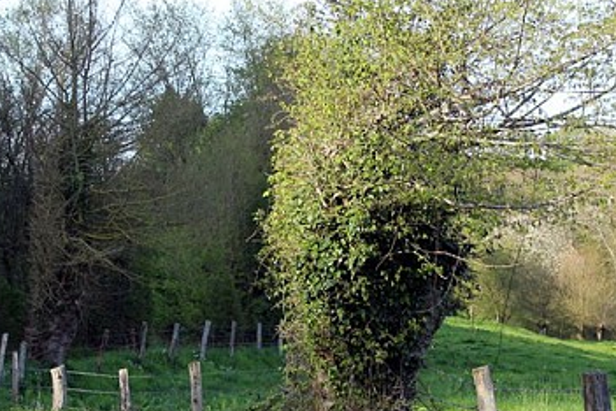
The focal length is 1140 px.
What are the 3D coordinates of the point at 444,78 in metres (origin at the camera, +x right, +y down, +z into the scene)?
(1.47, -1.37, 12.39)

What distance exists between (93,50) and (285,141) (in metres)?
24.8

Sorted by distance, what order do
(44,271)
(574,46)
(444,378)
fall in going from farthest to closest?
(44,271)
(444,378)
(574,46)

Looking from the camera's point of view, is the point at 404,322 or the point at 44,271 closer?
the point at 404,322

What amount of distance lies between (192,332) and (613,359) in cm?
1803

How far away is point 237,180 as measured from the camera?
139ft

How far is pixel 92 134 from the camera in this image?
36.6m

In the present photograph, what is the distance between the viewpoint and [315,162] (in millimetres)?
13263

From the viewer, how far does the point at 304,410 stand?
44.6 feet

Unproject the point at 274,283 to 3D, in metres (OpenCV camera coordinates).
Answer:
(-0.43, 1.02, 14.81)

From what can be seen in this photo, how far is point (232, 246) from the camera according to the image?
42343 mm

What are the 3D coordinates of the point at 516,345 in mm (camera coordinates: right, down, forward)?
(8957, 5993, 49169)

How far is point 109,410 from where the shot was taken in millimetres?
21973

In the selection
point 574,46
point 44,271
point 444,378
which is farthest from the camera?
point 44,271

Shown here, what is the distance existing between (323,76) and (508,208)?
263 cm

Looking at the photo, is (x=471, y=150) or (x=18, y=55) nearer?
(x=471, y=150)

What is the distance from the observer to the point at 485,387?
10.3 metres

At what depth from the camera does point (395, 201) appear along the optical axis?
12.3 m

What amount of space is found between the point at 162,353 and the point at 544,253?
67.8 ft

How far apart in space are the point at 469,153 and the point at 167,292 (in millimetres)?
30721

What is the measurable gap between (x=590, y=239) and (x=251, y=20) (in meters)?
36.4

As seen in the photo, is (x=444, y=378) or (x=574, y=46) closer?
(x=574, y=46)

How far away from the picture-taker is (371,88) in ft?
41.8
